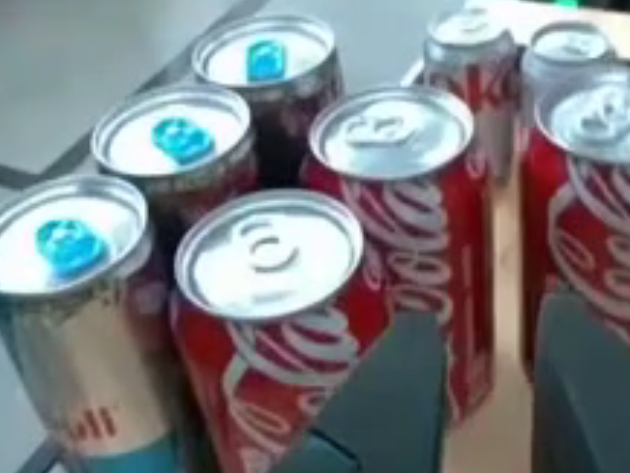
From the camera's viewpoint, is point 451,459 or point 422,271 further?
point 451,459

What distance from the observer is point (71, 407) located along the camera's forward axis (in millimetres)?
283

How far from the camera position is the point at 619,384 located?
0.082 metres

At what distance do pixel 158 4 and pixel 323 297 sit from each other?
2896 mm

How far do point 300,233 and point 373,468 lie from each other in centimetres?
21.0

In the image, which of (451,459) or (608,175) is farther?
(451,459)

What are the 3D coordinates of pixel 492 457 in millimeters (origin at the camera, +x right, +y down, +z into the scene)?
(67, 82, 354)

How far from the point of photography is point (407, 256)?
11.59 inches

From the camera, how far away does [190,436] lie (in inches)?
12.27

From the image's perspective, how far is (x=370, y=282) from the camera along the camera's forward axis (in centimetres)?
26.9

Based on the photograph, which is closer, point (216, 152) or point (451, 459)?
point (216, 152)

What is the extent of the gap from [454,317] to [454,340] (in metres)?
0.012

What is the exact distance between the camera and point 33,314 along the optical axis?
0.258m

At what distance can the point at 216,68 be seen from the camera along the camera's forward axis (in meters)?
0.335

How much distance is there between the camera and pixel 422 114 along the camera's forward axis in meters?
0.315

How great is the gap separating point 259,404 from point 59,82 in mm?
2568

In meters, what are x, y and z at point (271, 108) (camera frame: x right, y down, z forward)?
(-0.015, -0.044, 0.323)

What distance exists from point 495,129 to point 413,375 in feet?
1.982

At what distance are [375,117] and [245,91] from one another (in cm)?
4.6

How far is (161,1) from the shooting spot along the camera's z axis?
2999 millimetres

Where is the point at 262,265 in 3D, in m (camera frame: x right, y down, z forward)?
(-0.014, 0.008, 0.266)
